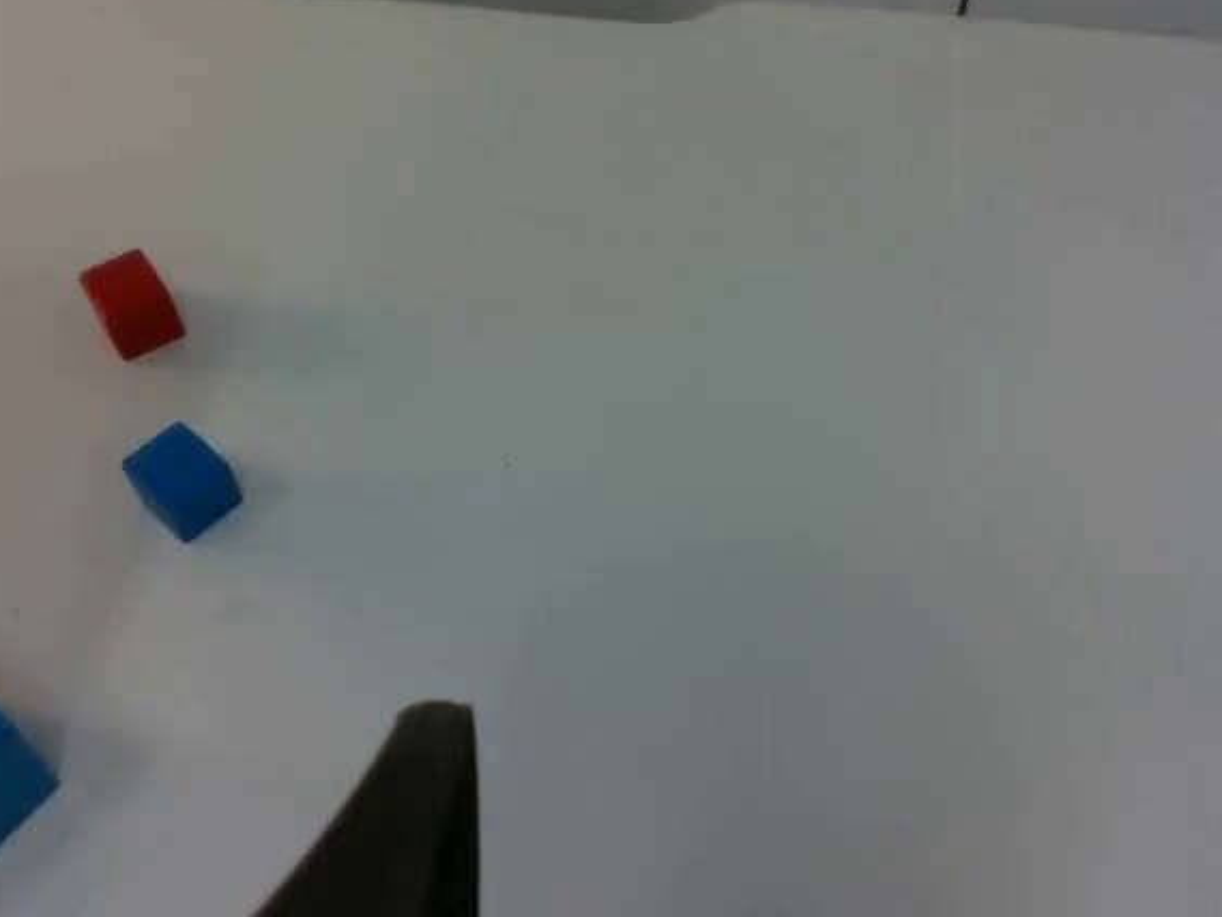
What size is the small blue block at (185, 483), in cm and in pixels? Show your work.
True size ≈ 3.9 cm
Opposite edges: (151, 438), (214, 520)
Apparent size = sqrt((214 - 151)^2 + (520 - 438)^2) = 103 px
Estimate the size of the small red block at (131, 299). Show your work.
True size ≈ 3.9 cm
Opposite edges: (112, 261), (155, 348)
Apparent size = sqrt((155 - 112)^2 + (348 - 261)^2) = 97 px
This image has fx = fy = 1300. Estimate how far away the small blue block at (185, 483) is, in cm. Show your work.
Depth = focal length * true size / apparent size = 1300 * 3.9 / 103 = 49.2 cm
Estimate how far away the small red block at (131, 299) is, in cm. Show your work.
Depth = focal length * true size / apparent size = 1300 * 3.9 / 97 = 52.3 cm
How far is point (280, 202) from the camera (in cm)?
61.2
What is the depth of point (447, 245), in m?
0.594
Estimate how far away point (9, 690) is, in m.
0.464
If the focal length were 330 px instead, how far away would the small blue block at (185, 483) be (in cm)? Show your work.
Depth = focal length * true size / apparent size = 330 * 3.9 / 103 = 12.5 cm
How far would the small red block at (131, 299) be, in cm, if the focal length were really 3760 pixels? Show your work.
Depth = focal length * true size / apparent size = 3760 * 3.9 / 97 = 151.2 cm
